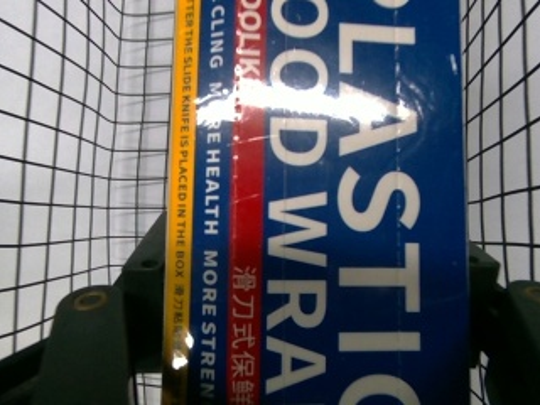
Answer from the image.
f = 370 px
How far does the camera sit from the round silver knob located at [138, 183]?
I can't see the round silver knob here.

How far is pixel [124, 226] from me, looking through this camera?
17.0 cm

Depth estimate for pixel [73, 129], please.
17.9 cm

